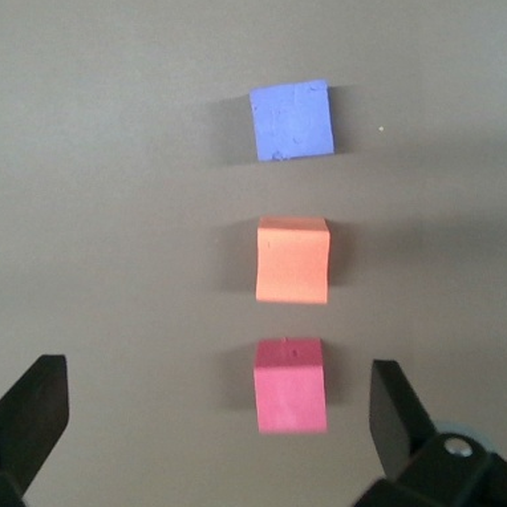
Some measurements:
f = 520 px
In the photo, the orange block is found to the right of the gripper.
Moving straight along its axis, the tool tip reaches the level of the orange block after 26.8 cm.
